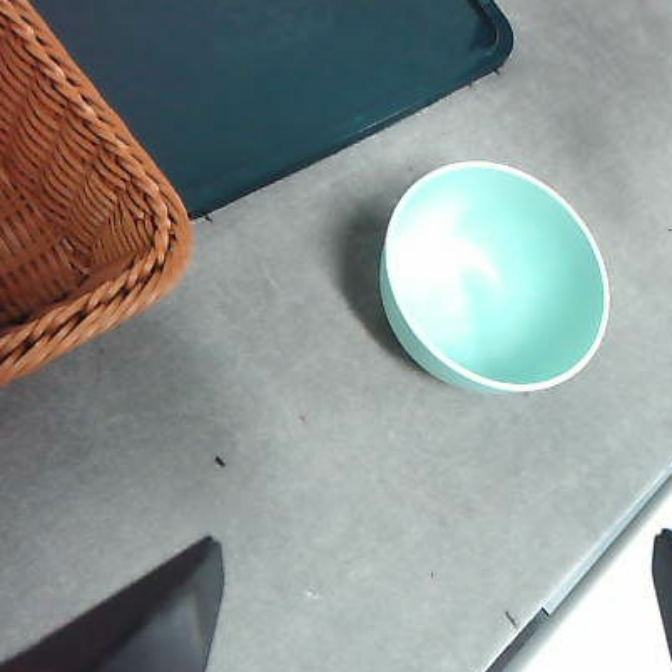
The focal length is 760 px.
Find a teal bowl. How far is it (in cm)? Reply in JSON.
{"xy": [495, 278], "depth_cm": 43.1}
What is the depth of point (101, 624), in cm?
9.2
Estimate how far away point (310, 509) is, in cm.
35.1
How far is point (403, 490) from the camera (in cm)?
37.1
